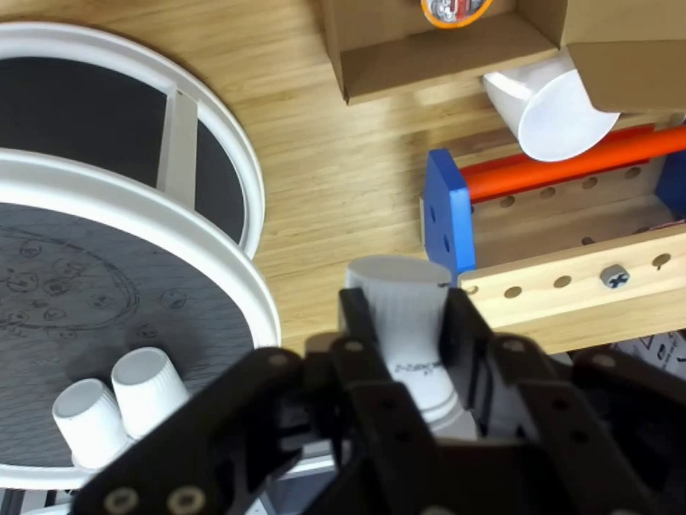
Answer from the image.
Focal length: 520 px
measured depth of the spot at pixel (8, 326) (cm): 30.0
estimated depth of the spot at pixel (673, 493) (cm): 10.9
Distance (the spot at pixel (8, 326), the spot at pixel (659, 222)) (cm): 55.2
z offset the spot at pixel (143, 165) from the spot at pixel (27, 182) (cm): 18.3
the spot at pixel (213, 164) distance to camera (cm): 42.1
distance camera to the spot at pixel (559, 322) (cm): 69.8
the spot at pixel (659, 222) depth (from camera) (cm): 52.1
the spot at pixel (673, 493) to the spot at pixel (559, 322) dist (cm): 62.7
